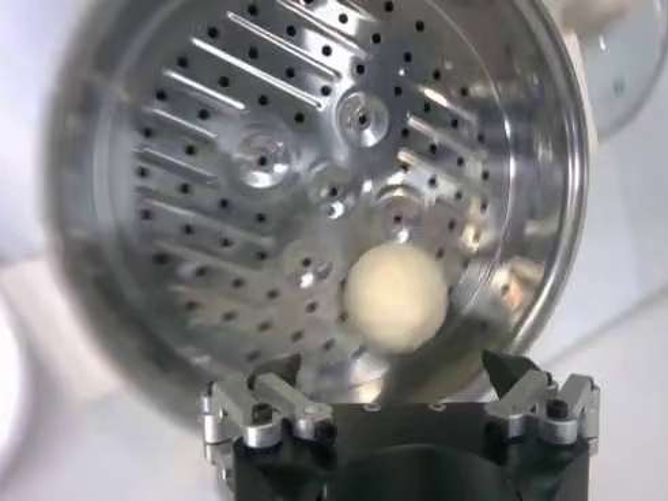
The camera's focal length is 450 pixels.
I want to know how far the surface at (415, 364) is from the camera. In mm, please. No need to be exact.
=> It's 318 mm away.
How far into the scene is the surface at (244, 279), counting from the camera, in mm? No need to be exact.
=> About 301 mm from the camera.
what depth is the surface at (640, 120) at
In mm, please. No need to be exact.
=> Maybe 533 mm.
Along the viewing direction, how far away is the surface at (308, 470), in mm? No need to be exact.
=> I'd estimate 137 mm.
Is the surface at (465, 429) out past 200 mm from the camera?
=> nope
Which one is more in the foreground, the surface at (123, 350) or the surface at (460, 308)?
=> The surface at (123, 350) is nearer.
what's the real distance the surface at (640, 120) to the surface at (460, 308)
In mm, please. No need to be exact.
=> approx 407 mm
